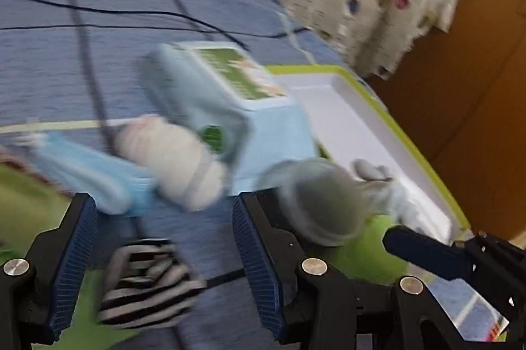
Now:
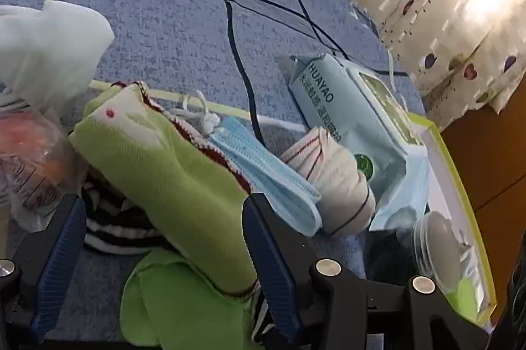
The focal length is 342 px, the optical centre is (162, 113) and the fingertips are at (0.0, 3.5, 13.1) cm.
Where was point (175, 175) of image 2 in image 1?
out of view
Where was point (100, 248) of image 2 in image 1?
out of view
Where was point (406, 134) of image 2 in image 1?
[251, 91]
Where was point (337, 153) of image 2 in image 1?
[164, 132]
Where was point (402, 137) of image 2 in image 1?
[243, 96]
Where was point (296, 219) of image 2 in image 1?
[107, 202]
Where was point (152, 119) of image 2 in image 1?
out of view
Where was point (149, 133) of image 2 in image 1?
out of view
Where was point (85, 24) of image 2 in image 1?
out of view
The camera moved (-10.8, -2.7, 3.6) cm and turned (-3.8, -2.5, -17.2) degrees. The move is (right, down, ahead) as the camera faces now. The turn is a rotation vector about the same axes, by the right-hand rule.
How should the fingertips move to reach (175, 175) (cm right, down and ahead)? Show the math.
Same point in image 1: out of view, so can't triangulate
Estimated depth: about 13.8 cm
Right of the camera = (x - centre x) * depth / focal length = (175 - 162) * 13.8 / 342 = 0.5 cm
Down from the camera = (y - centre y) * depth / focal length = (175 - 113) * 13.8 / 342 = 2.5 cm
From the fingertips = (right, down, depth) - fingertips = (0.5, 2.5, 13.8) - (0.0, 3.5, 13.1) = (0.5, -1.0, 0.7) cm
Between the fingers? maybe
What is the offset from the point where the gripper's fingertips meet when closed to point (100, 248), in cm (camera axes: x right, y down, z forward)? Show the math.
Same point in image 1: out of view, so can't triangulate
Estimated depth: about 15.0 cm
Right of the camera: about -2.9 cm
Down from the camera: about 6.4 cm
From the fingertips = (right, down, depth) - fingertips = (-2.9, 6.4, 15.0) - (0.0, 3.5, 13.1) = (-2.9, 2.9, 1.9) cm
Between the fingers? no
